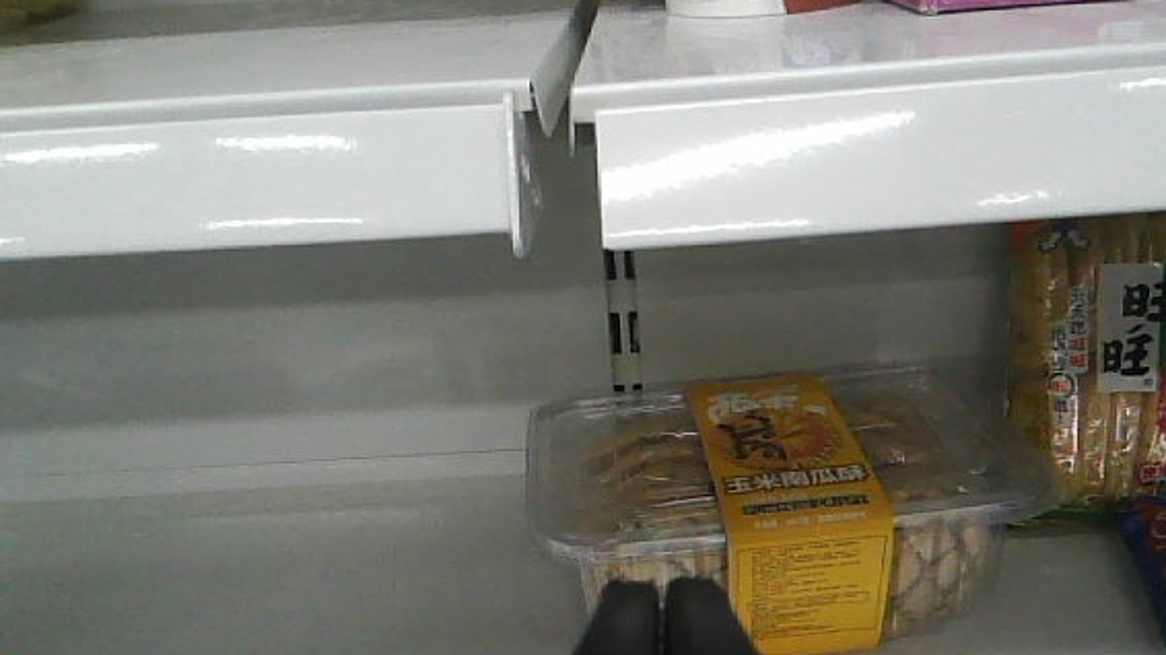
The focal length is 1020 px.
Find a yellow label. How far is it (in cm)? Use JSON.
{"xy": [804, 503], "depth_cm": 44.1}
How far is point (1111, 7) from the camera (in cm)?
27.5
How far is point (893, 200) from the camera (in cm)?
20.8
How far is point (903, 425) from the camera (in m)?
0.507
